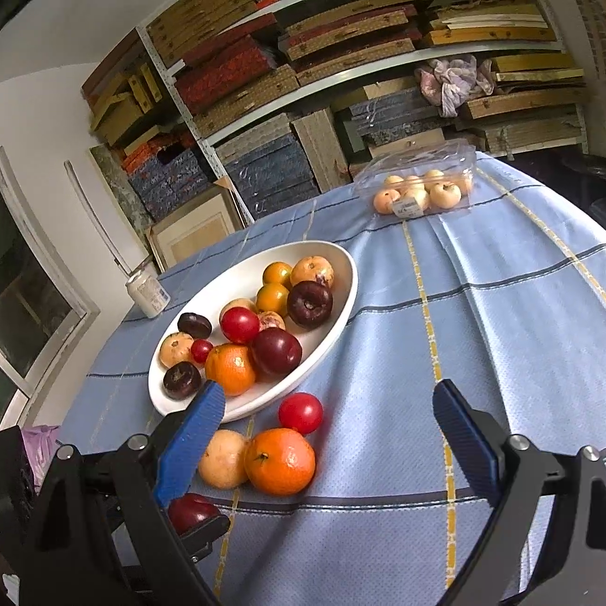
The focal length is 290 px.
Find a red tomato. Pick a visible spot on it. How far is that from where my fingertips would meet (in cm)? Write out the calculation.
Where the fingertips would meet: at (330, 385), depth ≈ 12.9 cm
Red tomato: at (299, 411), depth ≈ 18.4 cm
Ahead = object depth − fingertip depth = 18.4 − 12.9 = 5.5 cm
Right of the fingertips ≈ -2.0 cm
Down from the fingertips ≈ 3.4 cm
Distance = √(ahead² + right² + down²) = √(5.5² + (-2.0)² + 3.4²) = 6.8 cm
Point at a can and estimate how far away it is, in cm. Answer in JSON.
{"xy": [149, 295], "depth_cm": 47.6}
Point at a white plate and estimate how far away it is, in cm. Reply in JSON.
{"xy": [240, 280], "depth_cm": 38.4}
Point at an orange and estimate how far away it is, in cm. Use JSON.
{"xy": [279, 459], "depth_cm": 14.8}
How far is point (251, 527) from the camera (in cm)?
14.8
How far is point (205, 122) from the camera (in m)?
1.073
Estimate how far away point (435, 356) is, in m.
0.199
